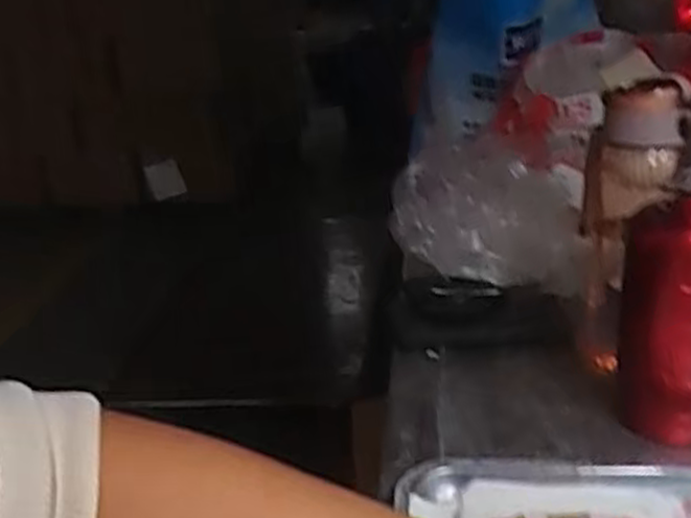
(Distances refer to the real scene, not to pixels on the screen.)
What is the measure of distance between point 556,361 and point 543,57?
0.49 metres

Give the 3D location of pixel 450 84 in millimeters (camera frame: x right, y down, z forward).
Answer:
(149, -250, 1168)

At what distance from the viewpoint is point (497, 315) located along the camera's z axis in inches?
29.80

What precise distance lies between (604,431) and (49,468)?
42.0cm

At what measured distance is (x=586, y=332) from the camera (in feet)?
2.28

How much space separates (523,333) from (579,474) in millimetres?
225

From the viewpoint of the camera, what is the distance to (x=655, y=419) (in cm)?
57.7

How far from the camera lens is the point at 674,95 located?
0.59 m

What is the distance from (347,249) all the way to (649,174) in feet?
6.08

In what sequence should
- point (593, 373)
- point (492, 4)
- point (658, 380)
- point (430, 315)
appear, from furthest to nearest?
point (492, 4)
point (430, 315)
point (593, 373)
point (658, 380)

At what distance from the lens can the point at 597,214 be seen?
67.5cm

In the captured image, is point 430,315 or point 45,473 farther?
point 430,315

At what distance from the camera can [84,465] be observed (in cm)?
32.9

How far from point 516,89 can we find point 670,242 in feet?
1.89

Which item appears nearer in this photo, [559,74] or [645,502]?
[645,502]

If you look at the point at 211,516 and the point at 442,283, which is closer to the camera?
the point at 211,516

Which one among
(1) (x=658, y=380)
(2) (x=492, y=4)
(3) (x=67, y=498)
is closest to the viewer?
(3) (x=67, y=498)

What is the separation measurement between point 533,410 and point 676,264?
0.591 ft

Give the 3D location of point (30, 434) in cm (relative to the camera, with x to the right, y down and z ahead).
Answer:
(-12.6, 7.1, 33.6)

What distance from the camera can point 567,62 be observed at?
1039mm

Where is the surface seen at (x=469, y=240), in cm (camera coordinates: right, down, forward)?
(12.5, -1.8, 81.9)

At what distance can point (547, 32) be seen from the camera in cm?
107.3

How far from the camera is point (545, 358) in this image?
698mm
